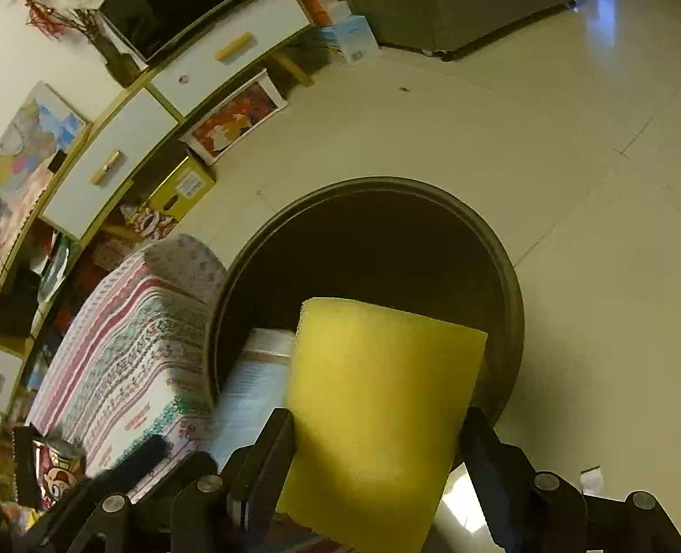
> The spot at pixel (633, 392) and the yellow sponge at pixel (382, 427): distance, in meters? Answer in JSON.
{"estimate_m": 0.454}
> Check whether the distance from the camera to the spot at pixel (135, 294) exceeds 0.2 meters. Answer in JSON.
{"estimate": true}
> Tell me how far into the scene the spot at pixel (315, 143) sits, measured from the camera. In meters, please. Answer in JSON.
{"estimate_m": 0.855}
